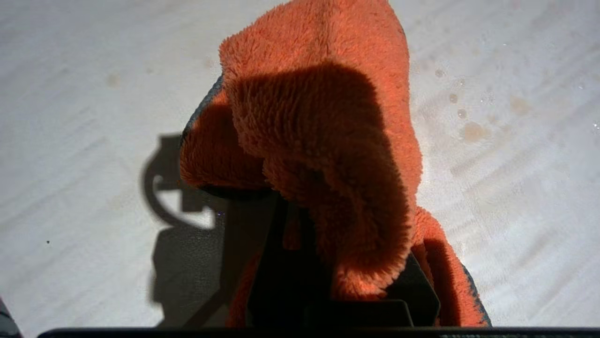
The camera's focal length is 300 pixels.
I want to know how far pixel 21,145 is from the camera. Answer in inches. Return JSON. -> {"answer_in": 5.3}
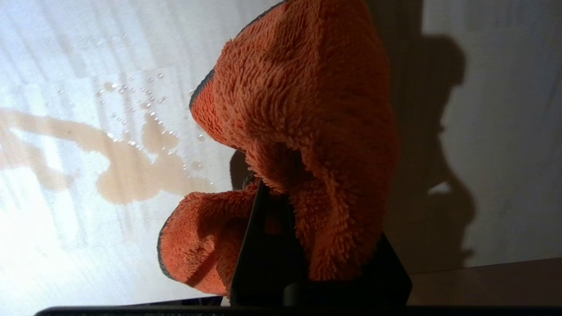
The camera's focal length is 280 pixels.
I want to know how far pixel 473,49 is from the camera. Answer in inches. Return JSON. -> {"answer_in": 7.0}
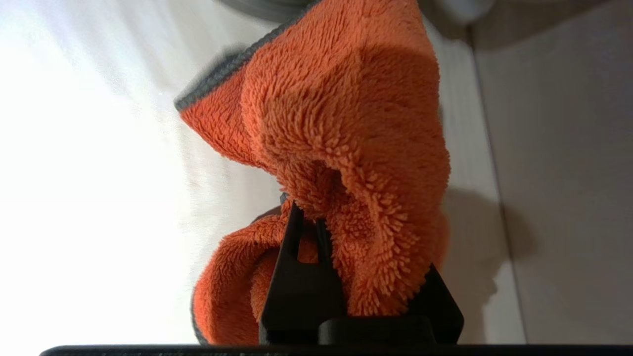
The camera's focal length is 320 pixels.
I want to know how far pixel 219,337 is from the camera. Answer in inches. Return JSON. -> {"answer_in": 4.8}
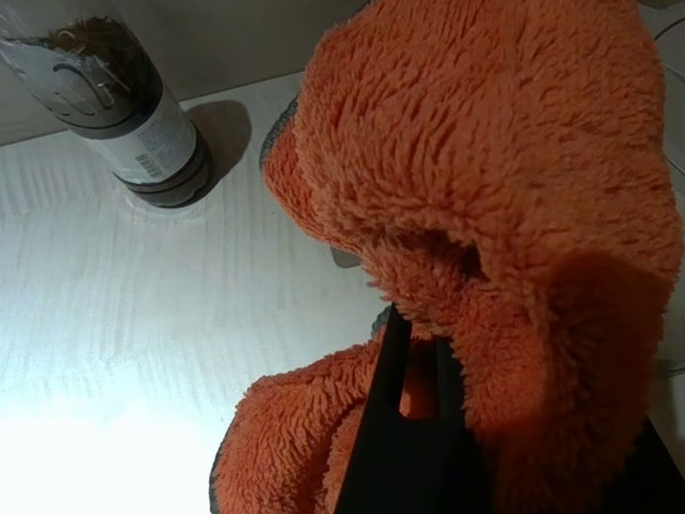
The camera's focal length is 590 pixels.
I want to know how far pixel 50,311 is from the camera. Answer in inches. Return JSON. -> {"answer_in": 17.4}
